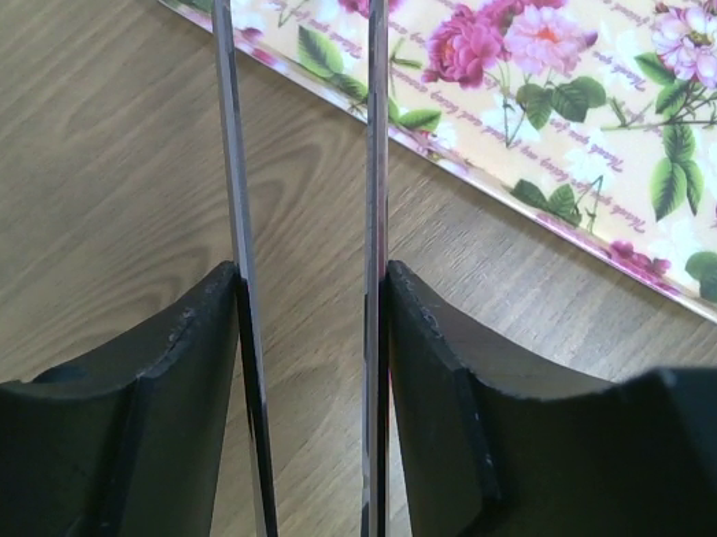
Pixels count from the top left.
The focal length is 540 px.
<question>Looking at the image, does the floral tray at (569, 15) sit to the right of the end effector?
(A) No
(B) Yes</question>
<answer>B</answer>
<question>How far ahead of the fingertips, along the gripper's axis, is the floral tray?
(A) 59 millimeters
(B) 264 millimeters
(C) 125 millimeters</question>
<answer>C</answer>
